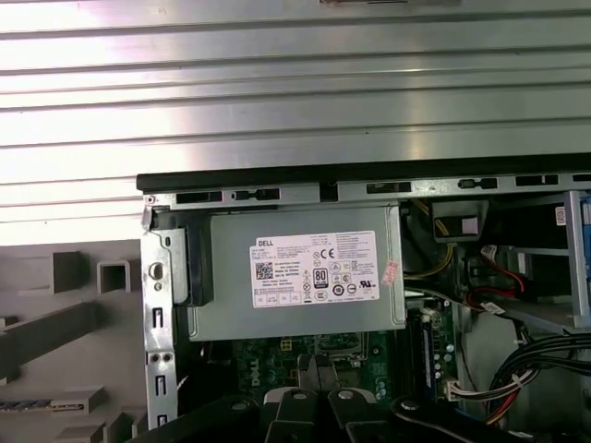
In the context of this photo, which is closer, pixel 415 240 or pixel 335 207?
pixel 335 207

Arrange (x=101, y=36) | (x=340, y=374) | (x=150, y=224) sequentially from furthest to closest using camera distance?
(x=101, y=36) → (x=340, y=374) → (x=150, y=224)

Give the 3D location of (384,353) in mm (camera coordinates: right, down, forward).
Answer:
(89, 127, 365)

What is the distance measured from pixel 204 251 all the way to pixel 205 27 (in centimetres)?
28.9

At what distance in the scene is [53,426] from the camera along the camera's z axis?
0.362m

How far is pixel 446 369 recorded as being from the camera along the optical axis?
35.8cm

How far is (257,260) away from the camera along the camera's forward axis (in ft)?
0.733

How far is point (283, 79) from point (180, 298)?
0.273 metres

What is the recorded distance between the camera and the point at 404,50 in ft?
1.292

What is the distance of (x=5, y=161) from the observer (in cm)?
37.9

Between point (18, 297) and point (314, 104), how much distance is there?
0.364m

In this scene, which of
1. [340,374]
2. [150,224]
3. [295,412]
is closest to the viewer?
[295,412]

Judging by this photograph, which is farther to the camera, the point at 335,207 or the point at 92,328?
the point at 92,328

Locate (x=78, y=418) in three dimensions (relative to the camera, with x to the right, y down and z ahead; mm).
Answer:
(-218, 193, 362)

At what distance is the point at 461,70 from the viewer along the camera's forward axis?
395 mm

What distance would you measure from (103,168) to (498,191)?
0.365m

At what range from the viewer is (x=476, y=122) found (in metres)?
0.393

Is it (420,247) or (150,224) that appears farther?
(420,247)

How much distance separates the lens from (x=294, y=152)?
387 mm

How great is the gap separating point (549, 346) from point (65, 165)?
0.490m

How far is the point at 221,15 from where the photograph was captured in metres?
0.389

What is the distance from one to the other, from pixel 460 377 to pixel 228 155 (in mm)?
331

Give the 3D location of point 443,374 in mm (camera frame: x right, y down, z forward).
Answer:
(144, 145, 354)
